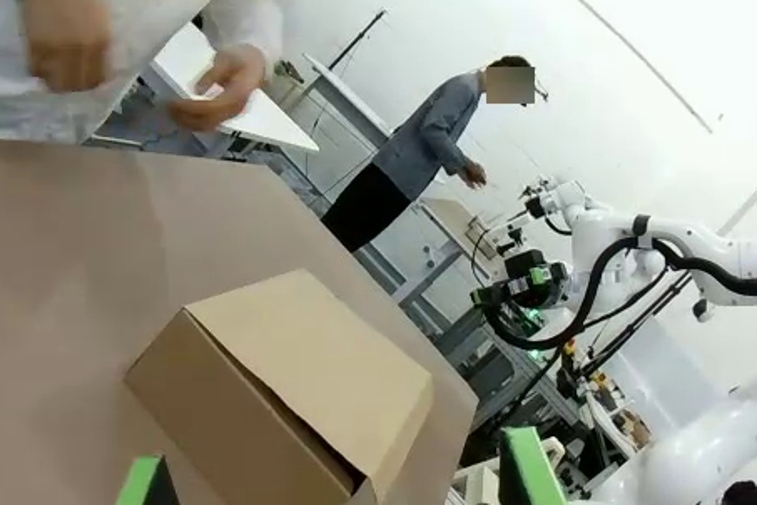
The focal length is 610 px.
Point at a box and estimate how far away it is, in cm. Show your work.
Pixel: (283, 395)
Edge pixels: (199, 303), (384, 498)
Apparent size = √((384 - 199)² + (498 - 303)²) = 269 px
Physical size ≈ 19.8 cm
Depth = focal length · physical size / apparent size = 610 · 19.8 / 269 = 44.9 cm
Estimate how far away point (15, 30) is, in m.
0.50
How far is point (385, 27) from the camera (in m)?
4.19
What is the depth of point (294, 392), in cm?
43.6
